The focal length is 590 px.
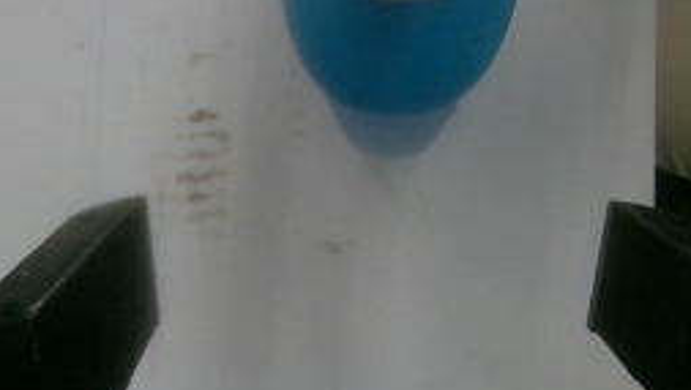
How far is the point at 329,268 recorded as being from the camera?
1.042 feet

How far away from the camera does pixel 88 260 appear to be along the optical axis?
78 mm

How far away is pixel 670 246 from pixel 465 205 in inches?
9.05

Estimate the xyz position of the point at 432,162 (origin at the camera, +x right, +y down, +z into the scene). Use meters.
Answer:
(0.046, -0.017, 0.318)

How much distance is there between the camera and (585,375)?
0.30 metres

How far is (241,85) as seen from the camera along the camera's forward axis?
32.9 centimetres

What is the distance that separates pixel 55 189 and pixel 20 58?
82 mm

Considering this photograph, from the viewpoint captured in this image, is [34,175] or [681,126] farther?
[681,126]

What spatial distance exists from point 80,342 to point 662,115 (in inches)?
18.64

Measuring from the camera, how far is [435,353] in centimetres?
31.0

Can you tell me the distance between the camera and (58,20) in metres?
0.34

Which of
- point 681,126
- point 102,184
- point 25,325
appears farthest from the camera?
point 681,126

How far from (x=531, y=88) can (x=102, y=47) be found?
24.0 centimetres

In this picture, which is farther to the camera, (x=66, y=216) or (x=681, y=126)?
(x=681, y=126)

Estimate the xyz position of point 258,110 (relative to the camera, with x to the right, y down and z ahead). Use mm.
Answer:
(-49, -46, 327)

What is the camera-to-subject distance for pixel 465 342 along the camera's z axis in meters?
0.31

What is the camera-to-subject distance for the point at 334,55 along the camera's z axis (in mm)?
128
